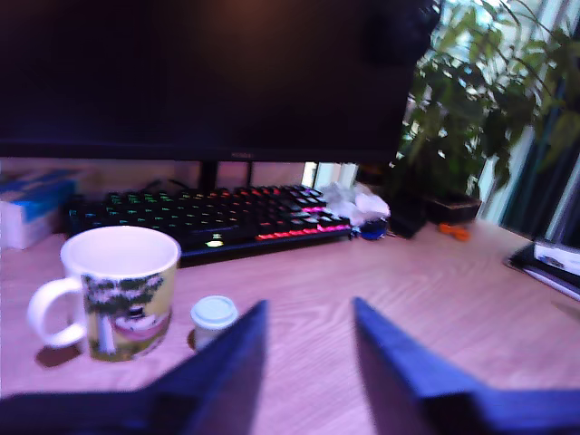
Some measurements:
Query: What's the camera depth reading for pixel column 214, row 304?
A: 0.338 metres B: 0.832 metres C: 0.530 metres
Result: A
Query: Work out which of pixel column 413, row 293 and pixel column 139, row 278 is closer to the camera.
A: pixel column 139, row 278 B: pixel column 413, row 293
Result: A
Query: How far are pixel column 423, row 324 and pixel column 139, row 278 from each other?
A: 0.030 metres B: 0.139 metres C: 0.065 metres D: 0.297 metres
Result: D
